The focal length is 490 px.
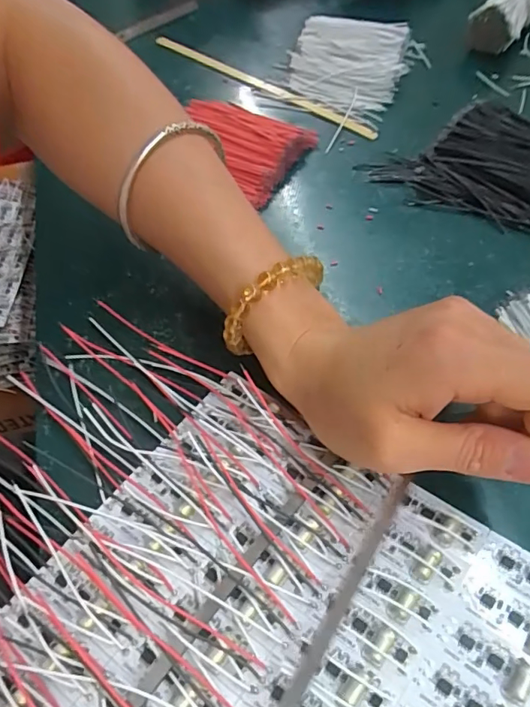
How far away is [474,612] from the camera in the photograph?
171 mm

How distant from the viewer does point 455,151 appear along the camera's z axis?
32.6cm

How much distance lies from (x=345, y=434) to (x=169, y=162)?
0.137 m

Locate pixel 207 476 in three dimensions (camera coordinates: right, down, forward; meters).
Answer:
(-0.024, 0.054, 0.209)

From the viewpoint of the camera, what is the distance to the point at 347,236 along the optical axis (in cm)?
30.6

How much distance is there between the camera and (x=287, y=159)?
1.143 ft

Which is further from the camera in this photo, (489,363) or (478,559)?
(478,559)

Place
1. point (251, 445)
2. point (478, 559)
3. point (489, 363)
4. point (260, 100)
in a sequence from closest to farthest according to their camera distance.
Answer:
point (489, 363)
point (478, 559)
point (251, 445)
point (260, 100)

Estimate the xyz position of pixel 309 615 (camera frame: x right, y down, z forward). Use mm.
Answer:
(17, 101, 177)

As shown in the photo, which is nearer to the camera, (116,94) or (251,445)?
(251,445)

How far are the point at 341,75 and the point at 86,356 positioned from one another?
289mm

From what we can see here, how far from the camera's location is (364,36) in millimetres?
413

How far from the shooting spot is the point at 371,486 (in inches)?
8.03

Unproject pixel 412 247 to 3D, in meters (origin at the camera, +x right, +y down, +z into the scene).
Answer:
(0.087, -0.060, 0.296)

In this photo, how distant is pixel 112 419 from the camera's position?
236 mm

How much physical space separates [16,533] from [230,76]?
38.4 cm

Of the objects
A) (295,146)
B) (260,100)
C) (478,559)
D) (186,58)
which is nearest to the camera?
(478,559)

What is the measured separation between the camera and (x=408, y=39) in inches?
15.89

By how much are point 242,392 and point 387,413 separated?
86 millimetres

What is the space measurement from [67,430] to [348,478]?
0.431 feet

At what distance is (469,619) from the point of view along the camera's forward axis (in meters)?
0.170

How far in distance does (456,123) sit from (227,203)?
182 mm
